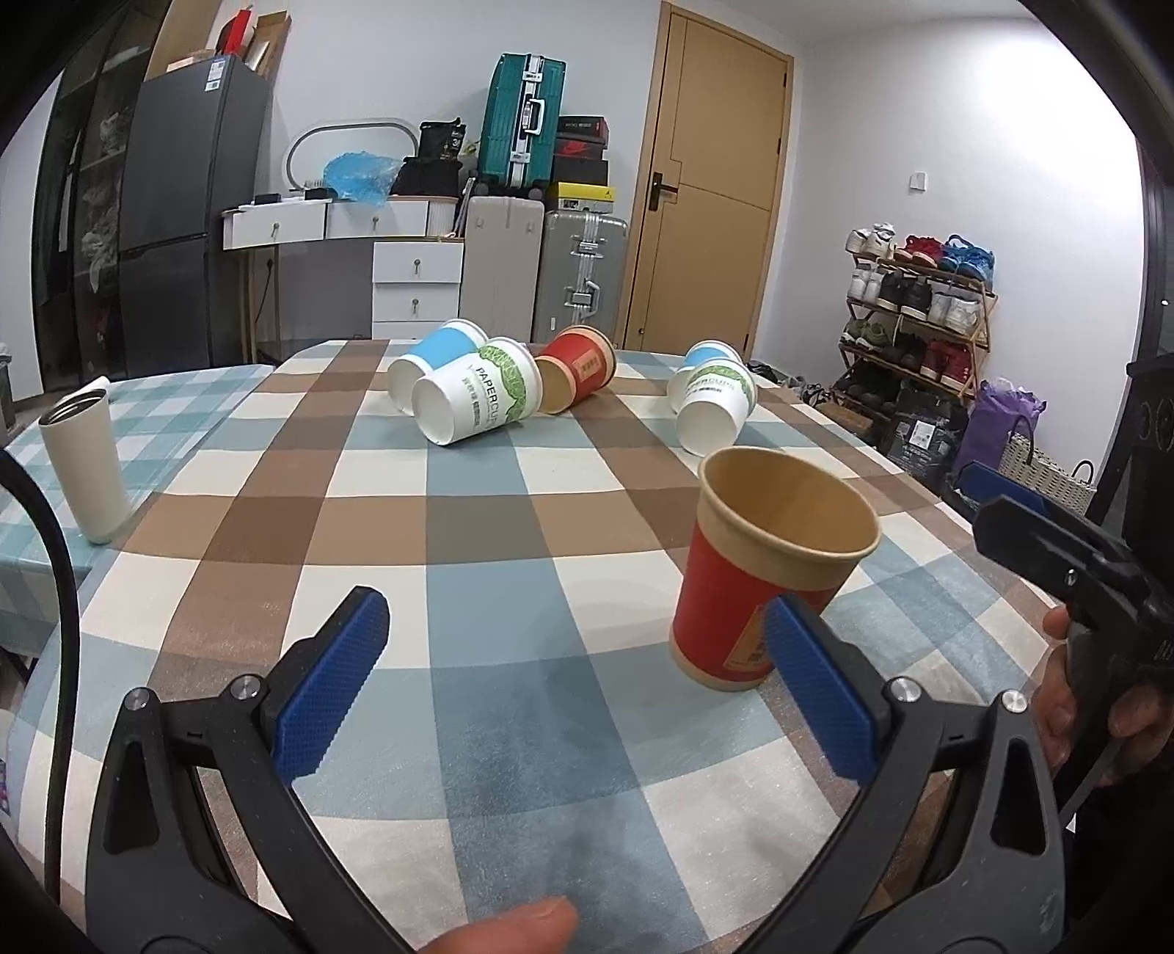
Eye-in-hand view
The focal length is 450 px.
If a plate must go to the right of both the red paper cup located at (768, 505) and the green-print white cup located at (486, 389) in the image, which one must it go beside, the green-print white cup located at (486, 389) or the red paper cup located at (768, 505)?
The red paper cup.

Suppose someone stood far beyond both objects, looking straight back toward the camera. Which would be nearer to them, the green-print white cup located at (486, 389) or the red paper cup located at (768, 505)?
The green-print white cup.

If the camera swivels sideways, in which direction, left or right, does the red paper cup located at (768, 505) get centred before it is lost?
Right.

